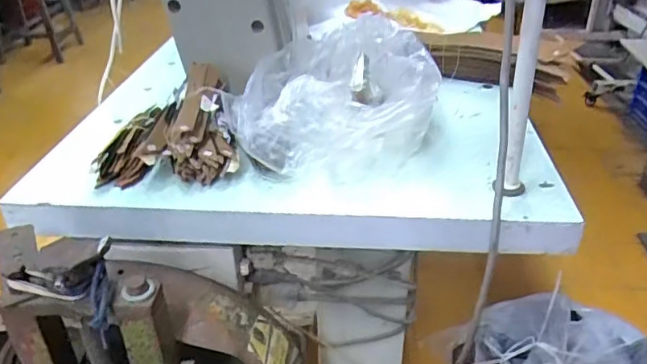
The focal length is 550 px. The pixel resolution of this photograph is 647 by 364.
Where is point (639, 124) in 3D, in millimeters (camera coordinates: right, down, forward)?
(1342, -243, 2319)

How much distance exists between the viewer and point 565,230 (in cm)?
47.7

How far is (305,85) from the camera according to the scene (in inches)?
18.63

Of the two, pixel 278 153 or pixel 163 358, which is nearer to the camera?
pixel 163 358

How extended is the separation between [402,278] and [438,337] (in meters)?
0.518

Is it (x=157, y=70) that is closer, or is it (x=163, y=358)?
(x=163, y=358)

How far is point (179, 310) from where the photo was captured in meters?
0.469

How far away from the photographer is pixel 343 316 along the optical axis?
714 mm

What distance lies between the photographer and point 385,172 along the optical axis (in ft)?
1.827

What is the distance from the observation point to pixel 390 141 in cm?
52.9

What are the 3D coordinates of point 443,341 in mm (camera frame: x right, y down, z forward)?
(244, 326, 1115)

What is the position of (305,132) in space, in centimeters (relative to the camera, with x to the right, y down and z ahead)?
(-1.6, -4.3, 48.2)

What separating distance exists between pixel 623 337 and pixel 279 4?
2.774 ft

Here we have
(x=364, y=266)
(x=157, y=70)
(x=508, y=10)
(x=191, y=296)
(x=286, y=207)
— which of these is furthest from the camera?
(x=157, y=70)

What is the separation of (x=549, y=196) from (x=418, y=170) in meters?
0.139

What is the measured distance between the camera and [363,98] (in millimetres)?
687

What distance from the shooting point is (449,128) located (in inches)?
25.16

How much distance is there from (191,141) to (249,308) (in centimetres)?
16.5

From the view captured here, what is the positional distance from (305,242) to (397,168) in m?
0.130

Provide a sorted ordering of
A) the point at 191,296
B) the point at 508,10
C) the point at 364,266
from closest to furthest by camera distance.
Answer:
the point at 508,10
the point at 191,296
the point at 364,266

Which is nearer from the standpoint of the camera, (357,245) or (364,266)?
(357,245)

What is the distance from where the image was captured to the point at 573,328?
3.394 feet

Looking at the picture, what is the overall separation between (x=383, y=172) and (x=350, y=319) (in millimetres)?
249
